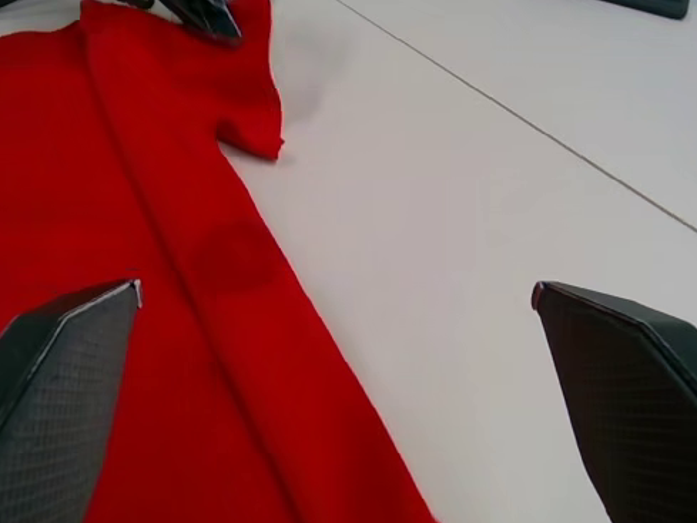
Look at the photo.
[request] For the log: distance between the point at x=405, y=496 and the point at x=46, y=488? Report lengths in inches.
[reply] 4.6
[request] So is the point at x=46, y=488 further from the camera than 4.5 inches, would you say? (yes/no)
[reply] no
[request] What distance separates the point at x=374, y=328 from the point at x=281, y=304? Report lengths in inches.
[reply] 1.4
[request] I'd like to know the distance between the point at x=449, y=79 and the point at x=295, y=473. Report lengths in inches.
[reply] 11.9
